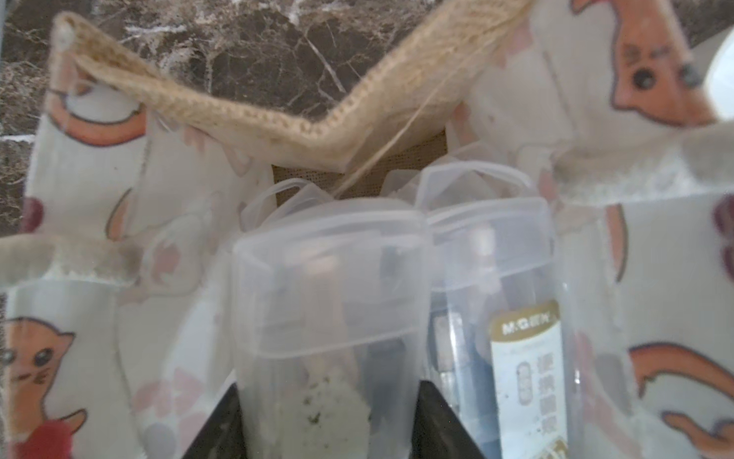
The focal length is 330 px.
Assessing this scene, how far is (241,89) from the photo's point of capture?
0.213 meters

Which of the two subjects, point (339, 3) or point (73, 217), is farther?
point (339, 3)

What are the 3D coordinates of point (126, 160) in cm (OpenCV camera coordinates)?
(-6.7, -1.8, 8.5)

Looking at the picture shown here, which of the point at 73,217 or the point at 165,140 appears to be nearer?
the point at 73,217

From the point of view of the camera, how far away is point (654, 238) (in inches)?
2.96

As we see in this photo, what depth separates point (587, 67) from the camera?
0.076 meters

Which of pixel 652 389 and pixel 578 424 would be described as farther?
pixel 578 424

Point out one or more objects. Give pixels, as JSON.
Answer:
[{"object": "held case", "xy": [319, 286]}]

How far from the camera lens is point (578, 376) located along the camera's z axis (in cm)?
10.5

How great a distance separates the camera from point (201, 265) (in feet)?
0.435

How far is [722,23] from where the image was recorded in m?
0.205

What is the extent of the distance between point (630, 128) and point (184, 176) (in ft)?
0.404

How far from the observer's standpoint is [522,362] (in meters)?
0.102

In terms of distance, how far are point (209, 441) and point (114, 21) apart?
0.277 m

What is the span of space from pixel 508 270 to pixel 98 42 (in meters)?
0.116

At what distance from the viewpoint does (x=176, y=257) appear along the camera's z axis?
11.8cm

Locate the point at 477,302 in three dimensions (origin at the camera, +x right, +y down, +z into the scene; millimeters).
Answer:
(30, 19, 100)

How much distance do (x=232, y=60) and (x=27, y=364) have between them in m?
0.197
